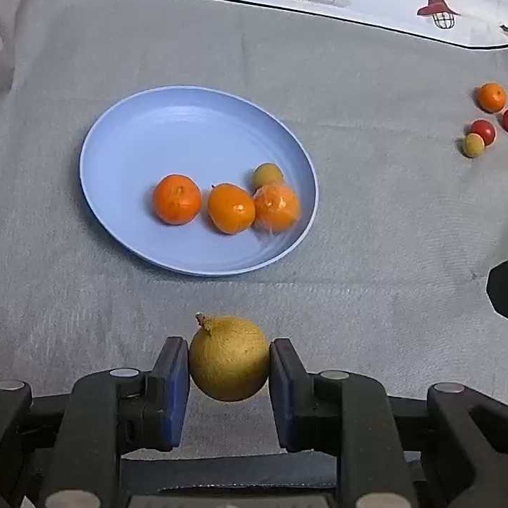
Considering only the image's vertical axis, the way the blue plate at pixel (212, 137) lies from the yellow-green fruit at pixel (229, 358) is up.
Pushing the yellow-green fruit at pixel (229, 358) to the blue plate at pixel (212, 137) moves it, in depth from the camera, farther
